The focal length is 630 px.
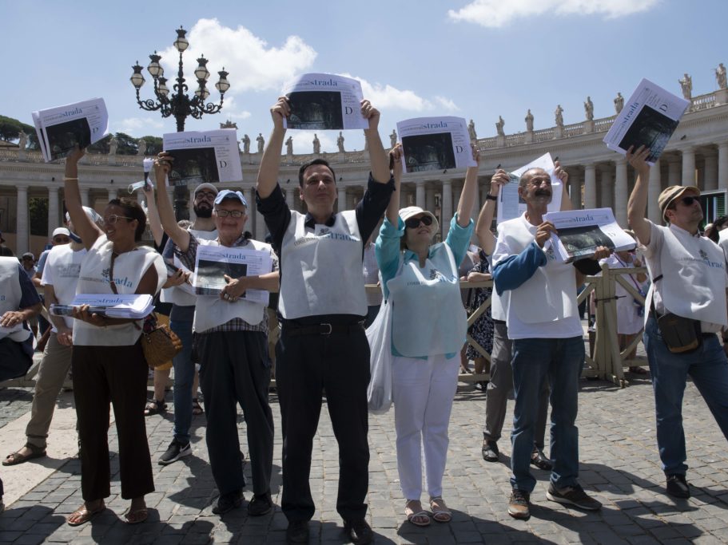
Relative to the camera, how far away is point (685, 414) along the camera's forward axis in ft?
21.5

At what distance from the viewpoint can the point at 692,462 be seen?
16.8 feet

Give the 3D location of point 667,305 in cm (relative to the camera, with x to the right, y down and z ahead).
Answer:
(220, 24, 453)

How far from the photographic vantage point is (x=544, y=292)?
433 centimetres

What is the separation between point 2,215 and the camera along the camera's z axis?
6516 cm

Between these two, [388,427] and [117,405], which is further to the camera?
[388,427]

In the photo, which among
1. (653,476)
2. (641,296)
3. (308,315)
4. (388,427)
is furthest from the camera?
(641,296)

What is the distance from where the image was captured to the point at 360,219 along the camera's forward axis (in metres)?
4.07

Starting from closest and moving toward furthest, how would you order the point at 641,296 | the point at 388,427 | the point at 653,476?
1. the point at 653,476
2. the point at 388,427
3. the point at 641,296

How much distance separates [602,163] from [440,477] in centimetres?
4672

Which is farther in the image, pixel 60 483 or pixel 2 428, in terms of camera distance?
pixel 2 428

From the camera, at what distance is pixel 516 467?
428 centimetres

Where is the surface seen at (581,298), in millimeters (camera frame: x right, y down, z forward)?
(2903, 342, 8378)

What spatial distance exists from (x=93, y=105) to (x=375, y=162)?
2.32 meters

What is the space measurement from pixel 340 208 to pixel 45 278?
5583 cm

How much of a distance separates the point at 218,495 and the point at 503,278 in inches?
103

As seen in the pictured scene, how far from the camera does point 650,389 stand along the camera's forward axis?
8.05 m

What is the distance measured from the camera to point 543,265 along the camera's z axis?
14.1 feet

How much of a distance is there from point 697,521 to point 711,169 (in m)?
46.1

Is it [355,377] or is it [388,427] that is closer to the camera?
[355,377]

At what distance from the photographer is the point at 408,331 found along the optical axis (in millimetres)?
4221

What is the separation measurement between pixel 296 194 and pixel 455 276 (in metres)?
59.5

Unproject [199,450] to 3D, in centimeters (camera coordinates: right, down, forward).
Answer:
(-153, 165, 589)
